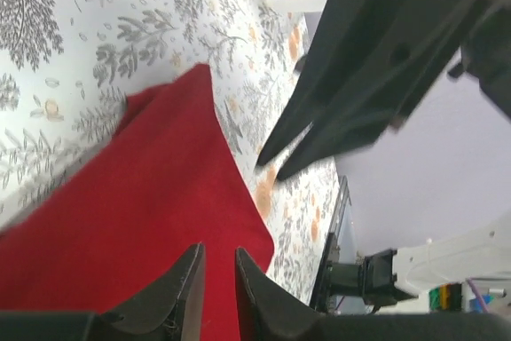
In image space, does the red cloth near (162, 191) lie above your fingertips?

yes

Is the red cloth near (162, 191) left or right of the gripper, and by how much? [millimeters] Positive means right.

-39

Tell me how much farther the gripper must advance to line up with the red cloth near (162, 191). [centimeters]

8.2

